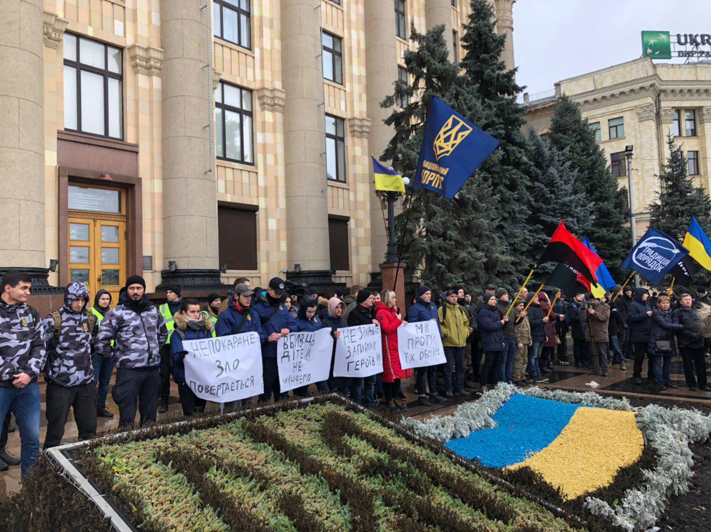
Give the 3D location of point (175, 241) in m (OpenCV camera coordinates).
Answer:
(-5.29, -0.71, 15.65)

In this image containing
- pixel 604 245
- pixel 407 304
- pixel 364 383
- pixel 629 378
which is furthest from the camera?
pixel 604 245

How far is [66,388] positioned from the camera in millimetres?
5613

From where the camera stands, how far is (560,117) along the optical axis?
32344 mm

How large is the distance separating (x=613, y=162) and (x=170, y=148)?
43988 mm

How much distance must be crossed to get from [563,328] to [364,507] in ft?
43.8

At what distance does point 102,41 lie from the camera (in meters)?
15.1

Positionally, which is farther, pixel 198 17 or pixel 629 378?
pixel 198 17

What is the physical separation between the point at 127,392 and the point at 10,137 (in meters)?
8.63

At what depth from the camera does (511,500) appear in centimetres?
455

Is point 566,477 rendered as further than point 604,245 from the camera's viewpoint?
No

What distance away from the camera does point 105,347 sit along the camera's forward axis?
20.2 ft

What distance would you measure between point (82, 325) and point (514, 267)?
58.6 ft

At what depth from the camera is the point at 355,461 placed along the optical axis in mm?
5008

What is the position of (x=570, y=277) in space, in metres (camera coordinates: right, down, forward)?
(4.77, 0.25, 11.81)

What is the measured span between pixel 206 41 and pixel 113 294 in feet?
26.9

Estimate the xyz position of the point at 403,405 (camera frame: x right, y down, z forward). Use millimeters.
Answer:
(833, 2423, 9219)

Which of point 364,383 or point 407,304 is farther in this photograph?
point 407,304

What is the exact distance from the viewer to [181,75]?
15820 millimetres

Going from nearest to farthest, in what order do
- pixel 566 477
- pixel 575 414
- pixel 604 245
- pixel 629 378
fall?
pixel 566 477
pixel 575 414
pixel 629 378
pixel 604 245

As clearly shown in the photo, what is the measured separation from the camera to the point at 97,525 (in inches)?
136

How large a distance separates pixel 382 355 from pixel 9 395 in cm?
542

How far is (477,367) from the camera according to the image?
39.5ft
